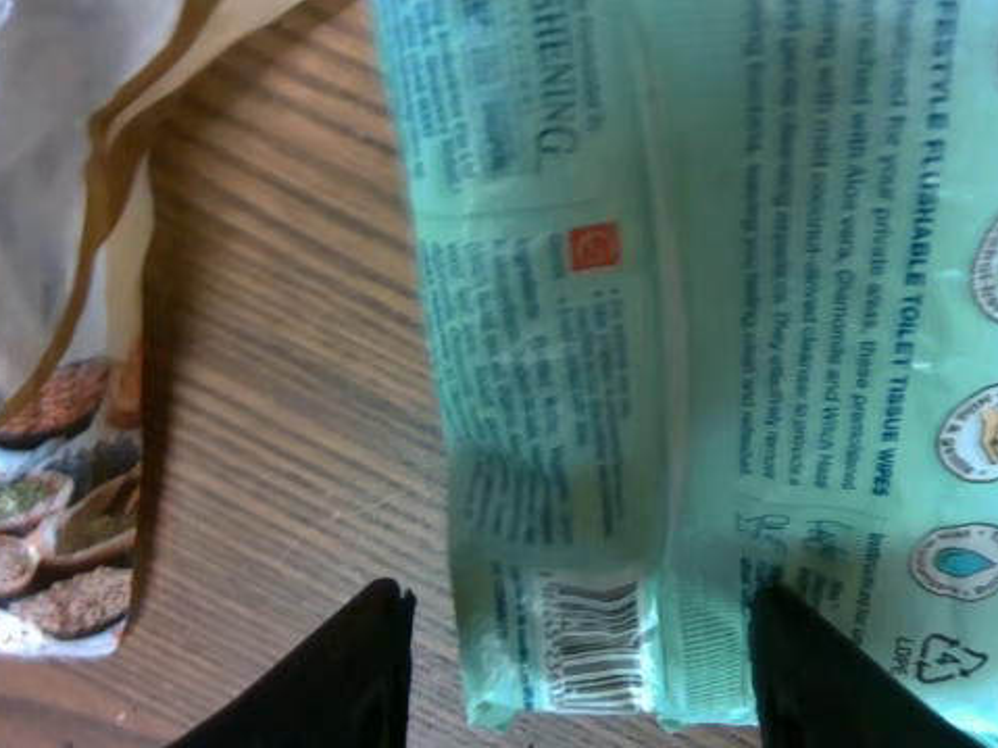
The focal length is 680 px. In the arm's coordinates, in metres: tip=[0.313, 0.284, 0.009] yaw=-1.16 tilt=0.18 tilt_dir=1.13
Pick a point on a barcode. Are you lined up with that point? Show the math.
Barcode: at (590, 611)
Going straight down, the gripper lands at: (598, 618)
Gap right in the picture: about 0.000 m
Gap up in the picture: about 0.004 m
Picture right, in the arm's axes = (cos(yaw), sin(yaw)) = (cos(-1.16), sin(-1.16)) = (0.399, -0.917)
Picture up, in the arm's axes = (-sin(yaw), cos(yaw)) = (0.917, 0.399)
Move = gap right * picture right + gap up * picture up = 0.000 * (0.399, -0.917) + 0.004 * (0.917, 0.399) = (0.004, 0.002) m
Goal = tip + move = (0.313, 0.284) + (0.004, 0.002) = (0.317, 0.286) m
Length of the move = sqrt(0.004^2 + 0.002^2) = 0.004 m
Lined up (within 0.02 m)? 0.004 < 0.02, so yes
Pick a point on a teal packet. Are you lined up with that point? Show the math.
Teal packet: at (746, 184)
Going straight down, the gripper lands at: (598, 618)
Gap right in the picture: about 0.016 m
Gap up in the picture: about 0.060 m
Picture right, in the arm's axes = (cos(yaw), sin(yaw)) = (cos(-1.16), sin(-1.16)) = (0.399, -0.917)
Picture up, in the arm's axes = (-sin(yaw), cos(yaw)) = (0.917, 0.399)
Move = gap right * picture right + gap up * picture up = 0.016 * (0.399, -0.917) + 0.060 * (0.917, 0.399) = (0.061, 0.009) m
Goal = tip + move = (0.313, 0.284) + (0.061, 0.009) = (0.374, 0.293) m
Length of the move = sqrt(0.061^2 + 0.009^2) = 0.062 m
Lined up (within 0.02 m)? 0.062 >= 0.02, so no
